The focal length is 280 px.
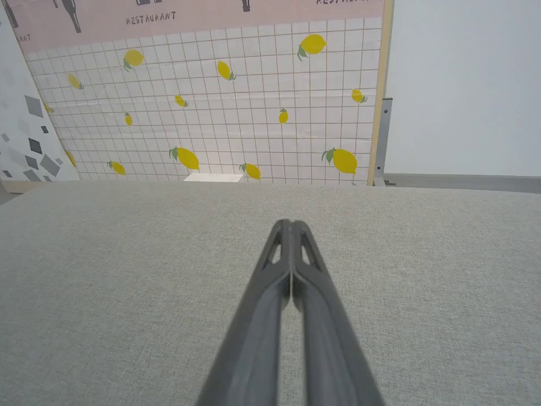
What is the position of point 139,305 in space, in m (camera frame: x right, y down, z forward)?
(-0.124, 0.098, 0.270)

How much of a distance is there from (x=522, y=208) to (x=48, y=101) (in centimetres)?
146.7

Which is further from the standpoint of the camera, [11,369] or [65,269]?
[65,269]

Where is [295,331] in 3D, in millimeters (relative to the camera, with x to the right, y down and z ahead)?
(21, 104, 224)

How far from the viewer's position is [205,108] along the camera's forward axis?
0.95 m

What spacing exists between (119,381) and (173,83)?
91.6 centimetres

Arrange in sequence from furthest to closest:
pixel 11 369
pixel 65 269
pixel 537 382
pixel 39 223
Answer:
pixel 39 223
pixel 65 269
pixel 11 369
pixel 537 382

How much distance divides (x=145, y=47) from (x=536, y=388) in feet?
3.65

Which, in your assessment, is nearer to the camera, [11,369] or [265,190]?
[11,369]

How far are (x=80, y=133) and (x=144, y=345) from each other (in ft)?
3.87

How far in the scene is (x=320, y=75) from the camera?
80.8 centimetres

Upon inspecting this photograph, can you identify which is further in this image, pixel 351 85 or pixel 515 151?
pixel 515 151

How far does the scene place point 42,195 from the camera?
56.2cm

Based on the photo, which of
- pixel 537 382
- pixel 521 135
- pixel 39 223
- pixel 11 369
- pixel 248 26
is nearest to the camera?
pixel 537 382

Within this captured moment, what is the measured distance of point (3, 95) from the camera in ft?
3.69

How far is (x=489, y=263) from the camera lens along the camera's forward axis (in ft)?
0.90

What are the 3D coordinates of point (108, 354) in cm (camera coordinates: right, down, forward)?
(-13.4, 12.6, 23.3)

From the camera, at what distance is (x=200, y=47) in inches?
33.52

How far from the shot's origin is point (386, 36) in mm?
720

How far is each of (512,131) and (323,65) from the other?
70.6cm

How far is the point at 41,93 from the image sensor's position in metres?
1.08

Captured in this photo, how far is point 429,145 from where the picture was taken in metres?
1.00

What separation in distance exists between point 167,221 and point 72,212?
19.2 centimetres
